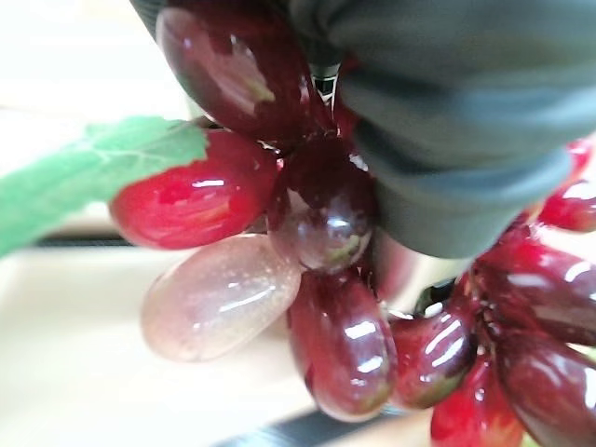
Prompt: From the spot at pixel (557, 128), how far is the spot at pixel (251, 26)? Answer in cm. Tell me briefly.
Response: It's about 6.2 cm.

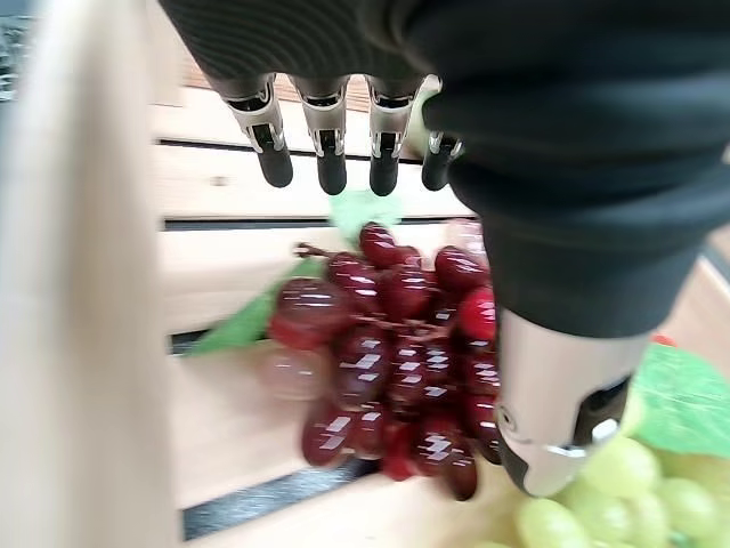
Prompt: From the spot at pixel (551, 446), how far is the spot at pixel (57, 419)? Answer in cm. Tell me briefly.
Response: It's about 15.3 cm.

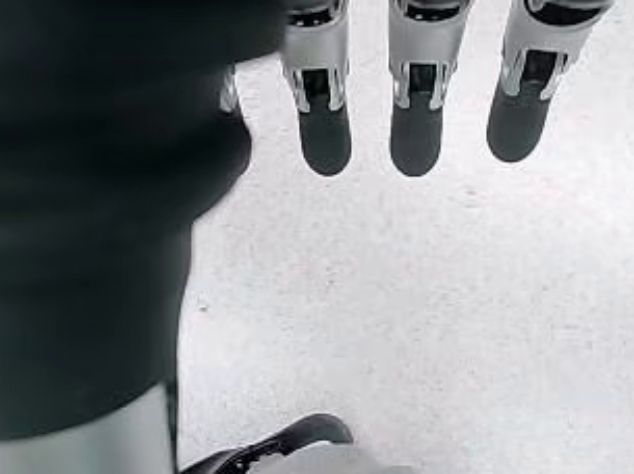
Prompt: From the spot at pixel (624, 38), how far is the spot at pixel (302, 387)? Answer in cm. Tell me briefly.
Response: It's about 40.4 cm.

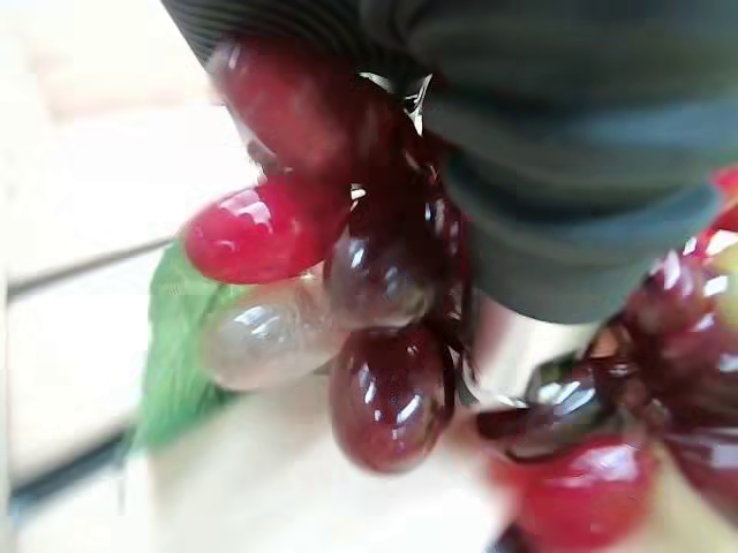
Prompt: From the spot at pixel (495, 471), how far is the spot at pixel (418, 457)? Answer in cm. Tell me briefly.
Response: It's about 2.4 cm.

